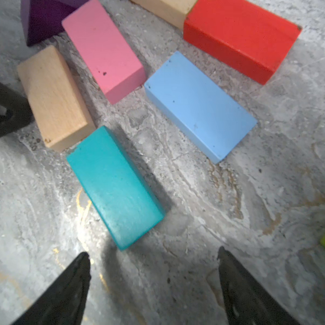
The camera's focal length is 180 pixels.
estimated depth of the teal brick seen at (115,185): 9.7 centimeters
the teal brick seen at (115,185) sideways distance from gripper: 2.3 centimeters to the left
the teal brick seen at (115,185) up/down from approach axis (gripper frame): 3.3 centimeters up
